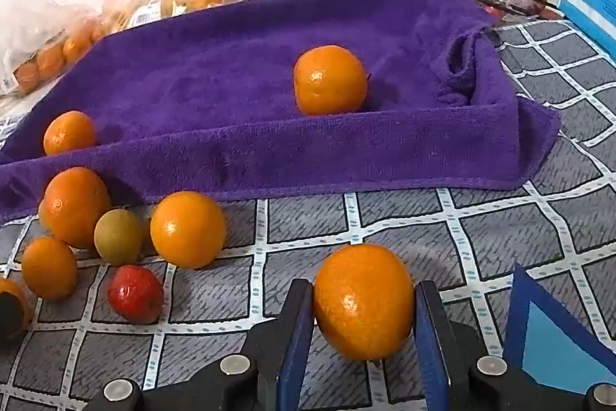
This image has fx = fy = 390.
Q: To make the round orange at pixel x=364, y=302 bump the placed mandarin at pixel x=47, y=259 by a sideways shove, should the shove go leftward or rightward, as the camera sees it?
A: leftward
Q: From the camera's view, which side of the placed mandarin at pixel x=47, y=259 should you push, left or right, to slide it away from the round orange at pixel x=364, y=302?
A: right
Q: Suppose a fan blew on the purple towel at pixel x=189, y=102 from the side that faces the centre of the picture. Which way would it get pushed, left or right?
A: left
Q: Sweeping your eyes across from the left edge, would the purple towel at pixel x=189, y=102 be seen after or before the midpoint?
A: before
